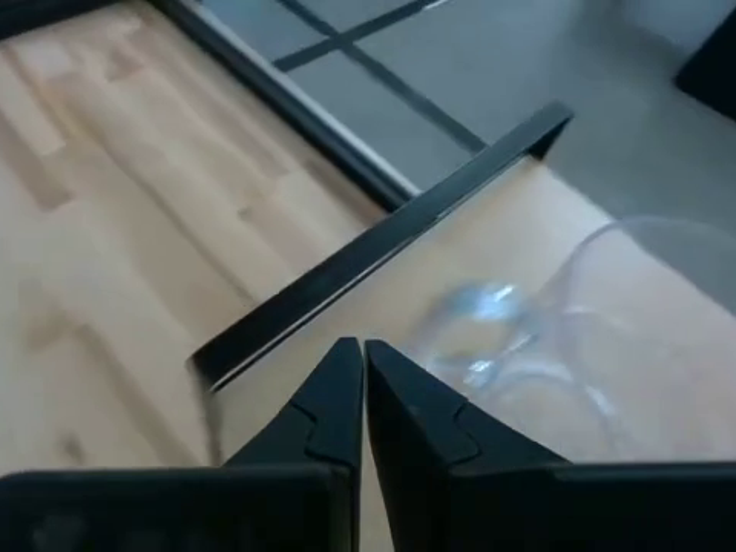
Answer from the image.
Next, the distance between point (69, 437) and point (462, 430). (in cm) Approximately 29.1 centimetres.
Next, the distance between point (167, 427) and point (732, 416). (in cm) Approximately 28.0 centimetres.
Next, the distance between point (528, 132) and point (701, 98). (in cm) Approximately 250.1 centimetres.
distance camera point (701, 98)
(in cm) 221.9 centimetres.
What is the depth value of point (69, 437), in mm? Maybe 278 millimetres.
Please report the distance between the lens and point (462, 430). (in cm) It's roughly 6.9 centimetres from the lens.
